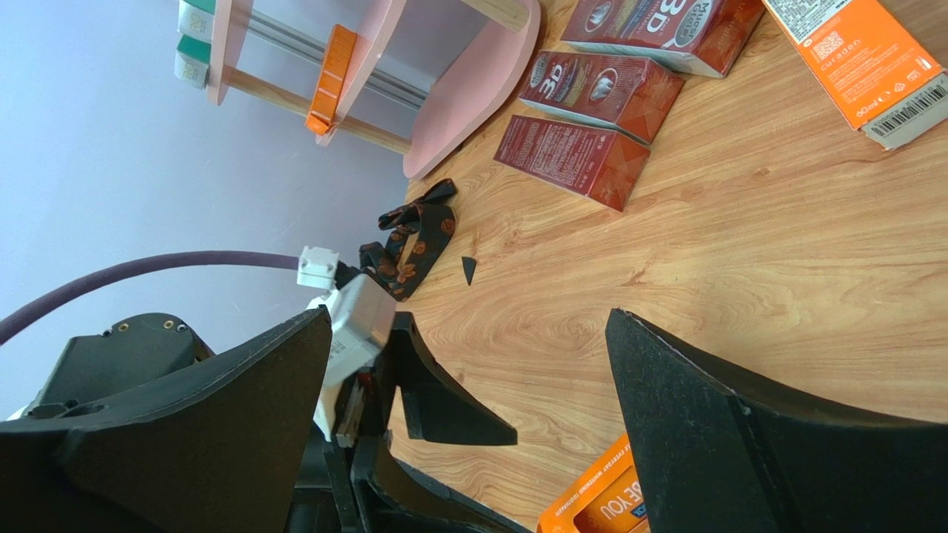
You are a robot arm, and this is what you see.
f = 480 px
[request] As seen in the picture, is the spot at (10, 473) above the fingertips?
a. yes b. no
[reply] b.
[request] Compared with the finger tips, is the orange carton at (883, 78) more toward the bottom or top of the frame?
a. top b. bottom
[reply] a.
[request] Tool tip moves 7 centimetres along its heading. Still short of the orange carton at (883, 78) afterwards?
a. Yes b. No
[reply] a.
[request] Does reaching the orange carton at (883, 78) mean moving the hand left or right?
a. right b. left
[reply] a.
